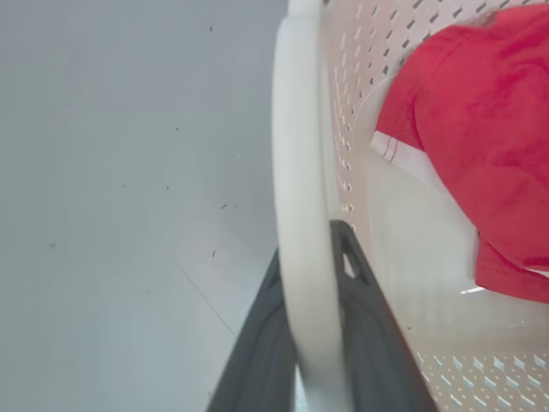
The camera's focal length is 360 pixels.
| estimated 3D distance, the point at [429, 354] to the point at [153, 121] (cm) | 21.7 |
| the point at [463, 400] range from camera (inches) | 6.5 |
